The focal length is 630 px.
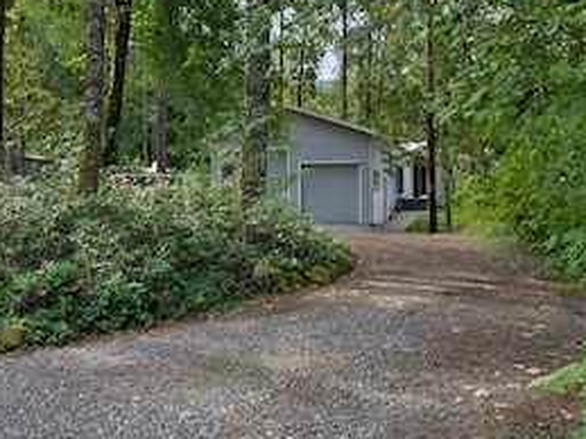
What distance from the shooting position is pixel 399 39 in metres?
3.07

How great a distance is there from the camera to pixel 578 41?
2545 millimetres

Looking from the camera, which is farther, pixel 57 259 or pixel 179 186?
pixel 179 186

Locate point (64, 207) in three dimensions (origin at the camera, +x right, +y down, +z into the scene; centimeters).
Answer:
(-247, -14, 652)

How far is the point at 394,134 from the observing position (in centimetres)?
2342

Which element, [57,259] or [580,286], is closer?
[57,259]

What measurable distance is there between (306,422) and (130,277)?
2.96 meters

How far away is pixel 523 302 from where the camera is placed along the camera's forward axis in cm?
702

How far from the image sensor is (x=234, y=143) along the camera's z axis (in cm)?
765

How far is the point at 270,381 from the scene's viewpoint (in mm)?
4009

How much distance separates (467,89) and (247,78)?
516 centimetres

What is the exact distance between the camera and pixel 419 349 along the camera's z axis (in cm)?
482

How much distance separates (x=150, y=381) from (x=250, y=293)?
9.87ft

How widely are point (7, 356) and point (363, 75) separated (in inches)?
131

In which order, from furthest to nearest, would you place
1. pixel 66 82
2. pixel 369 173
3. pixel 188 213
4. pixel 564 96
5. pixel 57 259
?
pixel 66 82
pixel 369 173
pixel 188 213
pixel 57 259
pixel 564 96

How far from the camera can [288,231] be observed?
825 cm

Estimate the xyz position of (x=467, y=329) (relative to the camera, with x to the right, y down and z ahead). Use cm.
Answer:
(138, 89, 552)

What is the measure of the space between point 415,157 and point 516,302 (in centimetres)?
1323

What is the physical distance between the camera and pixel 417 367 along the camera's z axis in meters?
4.39

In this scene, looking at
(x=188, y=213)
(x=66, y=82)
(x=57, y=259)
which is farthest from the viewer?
(x=66, y=82)

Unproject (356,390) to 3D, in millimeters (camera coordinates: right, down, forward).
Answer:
(342, 999, 3893)

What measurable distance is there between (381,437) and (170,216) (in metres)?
4.48

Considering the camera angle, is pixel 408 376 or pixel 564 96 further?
pixel 408 376
